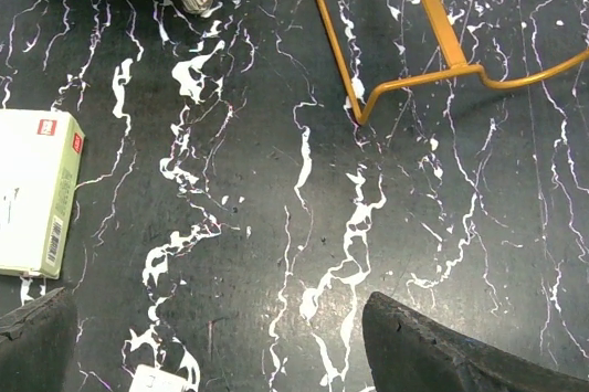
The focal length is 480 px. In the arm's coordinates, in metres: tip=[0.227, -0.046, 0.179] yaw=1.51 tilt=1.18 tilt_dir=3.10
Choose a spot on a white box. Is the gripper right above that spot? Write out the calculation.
White box: pixel (18, 215)
Spot straight below the gripper: (235, 351)
Error right in the picture ≈ -0.136 m
Error up in the picture ≈ 0.082 m
Picture right, in the arm's axes = (cos(yaw), sin(yaw)) = (cos(1.51), sin(1.51)) = (0.061, 0.998)
Picture up, in the arm's axes = (-sin(yaw), cos(yaw)) = (-0.998, 0.061)
Move = error right · picture right + error up · picture up = -0.136 · (0.061, 0.998) + 0.082 · (-0.998, 0.061) = (-0.090, -0.131) m
Goal = tip + move = (0.227, -0.046) + (-0.090, -0.131) = (0.137, -0.177) m
Distance to move = √((-0.090)² + (-0.131)²) = 0.159 m
Lined up (within 0.02 m)? 0.159 ≥ 0.02, so no
